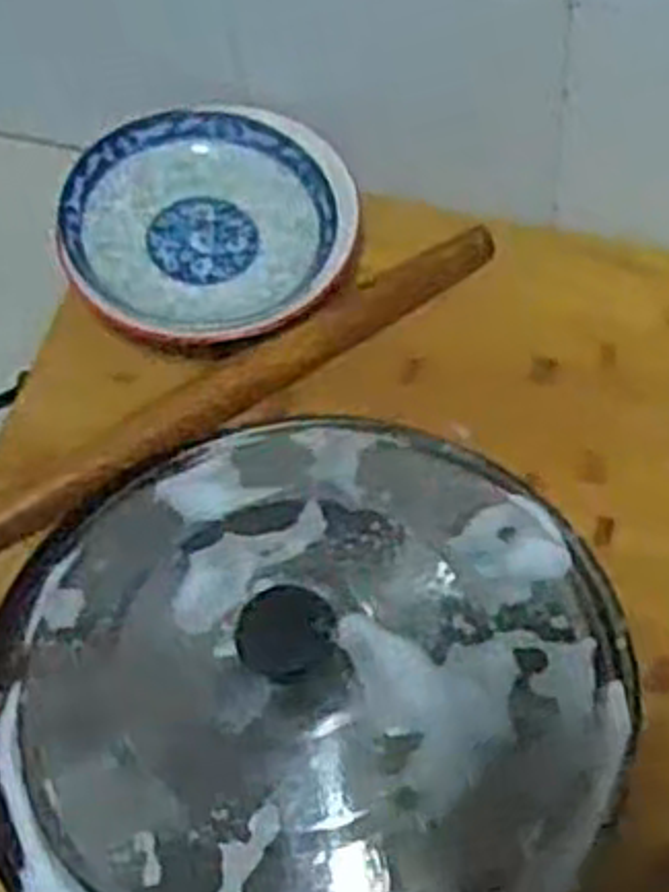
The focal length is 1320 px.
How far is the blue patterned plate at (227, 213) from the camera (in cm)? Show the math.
Endpoints: (54, 228), (361, 228)
Real span ≈ 18.5 cm
Span in pixels = 361 − 54 = 307 px
Distance = focal length × real span / span in pixels = 1320 × 18.5 / 307 = 79.5 cm
